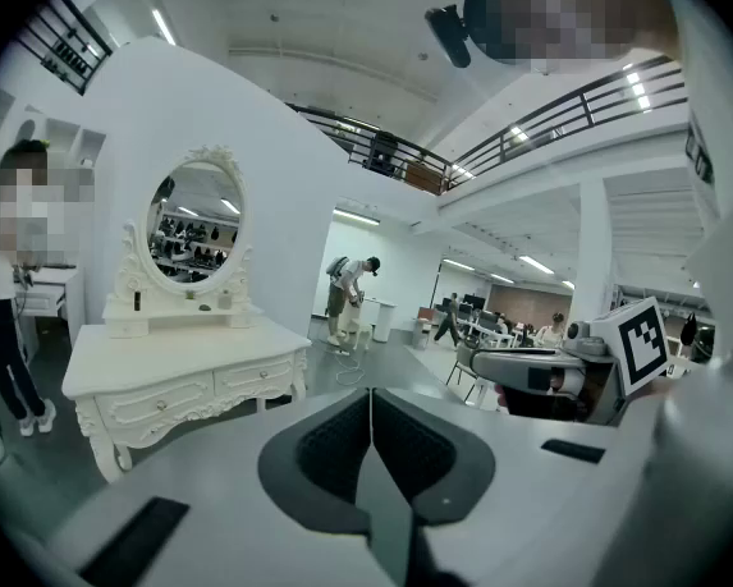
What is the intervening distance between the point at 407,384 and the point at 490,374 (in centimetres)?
255.8

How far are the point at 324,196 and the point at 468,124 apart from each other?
4361 mm

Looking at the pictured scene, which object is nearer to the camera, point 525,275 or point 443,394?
point 443,394

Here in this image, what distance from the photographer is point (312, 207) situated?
4.117 feet

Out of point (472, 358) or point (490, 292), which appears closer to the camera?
point (472, 358)

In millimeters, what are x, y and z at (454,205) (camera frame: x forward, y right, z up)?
(2747, 1395, 1412)

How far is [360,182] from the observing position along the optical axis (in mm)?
2775

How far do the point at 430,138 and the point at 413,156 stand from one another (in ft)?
6.063

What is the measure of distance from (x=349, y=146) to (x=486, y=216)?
2538 millimetres

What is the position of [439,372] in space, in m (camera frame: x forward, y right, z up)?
(2.986, 1.214, -1.338)

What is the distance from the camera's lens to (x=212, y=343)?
0.668 metres

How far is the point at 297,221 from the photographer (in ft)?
3.998

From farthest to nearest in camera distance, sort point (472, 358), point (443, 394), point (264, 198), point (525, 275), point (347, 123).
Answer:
1. point (525, 275)
2. point (347, 123)
3. point (443, 394)
4. point (264, 198)
5. point (472, 358)

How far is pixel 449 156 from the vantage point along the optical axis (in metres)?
4.088

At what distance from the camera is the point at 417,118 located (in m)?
3.720

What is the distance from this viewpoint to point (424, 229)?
3785mm

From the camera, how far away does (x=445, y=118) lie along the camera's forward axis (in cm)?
332.1

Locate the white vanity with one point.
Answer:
(186, 343)
